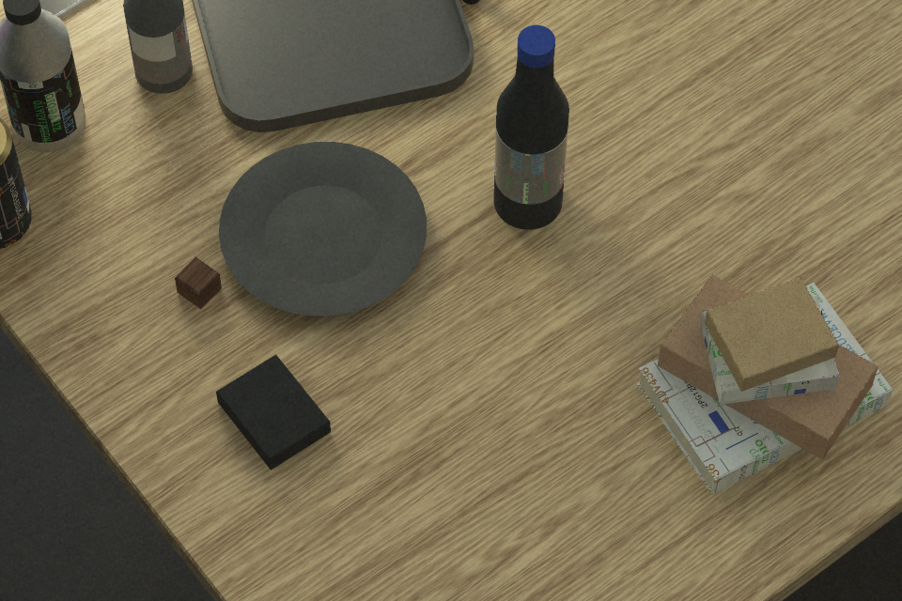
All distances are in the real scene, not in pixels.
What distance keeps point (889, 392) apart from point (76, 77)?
0.743 metres

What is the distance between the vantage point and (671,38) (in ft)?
7.421

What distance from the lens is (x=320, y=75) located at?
2236mm

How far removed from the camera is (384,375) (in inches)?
81.87

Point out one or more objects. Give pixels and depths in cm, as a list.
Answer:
- plate (322, 228): 215.0 cm
- bottle (39, 78): 210.4 cm

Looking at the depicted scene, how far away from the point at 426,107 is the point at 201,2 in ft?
0.775

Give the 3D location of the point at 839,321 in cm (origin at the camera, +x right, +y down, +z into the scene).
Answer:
(32.4, 1.8, 207.7)

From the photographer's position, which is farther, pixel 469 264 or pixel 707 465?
pixel 469 264

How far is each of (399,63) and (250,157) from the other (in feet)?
0.541

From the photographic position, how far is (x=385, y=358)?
208.8 cm

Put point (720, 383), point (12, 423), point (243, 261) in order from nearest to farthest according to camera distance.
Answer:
point (720, 383), point (243, 261), point (12, 423)

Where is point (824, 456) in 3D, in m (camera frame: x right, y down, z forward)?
(0.301, 0.126, 2.008)

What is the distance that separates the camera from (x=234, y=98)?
7.292 feet

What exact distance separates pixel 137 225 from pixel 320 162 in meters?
0.168

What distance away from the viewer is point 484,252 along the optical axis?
2143 millimetres

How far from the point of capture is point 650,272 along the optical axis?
2.132m

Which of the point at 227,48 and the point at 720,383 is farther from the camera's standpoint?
the point at 227,48

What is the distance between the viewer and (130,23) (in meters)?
2.154
